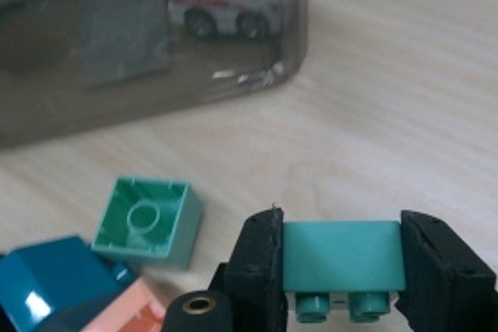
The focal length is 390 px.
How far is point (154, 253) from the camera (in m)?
0.144
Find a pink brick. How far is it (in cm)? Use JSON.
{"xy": [120, 327], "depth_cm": 13.6}
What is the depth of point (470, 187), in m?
0.171
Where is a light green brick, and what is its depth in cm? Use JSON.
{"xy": [147, 219], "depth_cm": 15.7}
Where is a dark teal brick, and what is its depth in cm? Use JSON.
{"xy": [40, 288], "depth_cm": 13.3}
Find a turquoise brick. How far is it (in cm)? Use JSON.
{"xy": [341, 257], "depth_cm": 9.4}
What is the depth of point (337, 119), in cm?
19.1
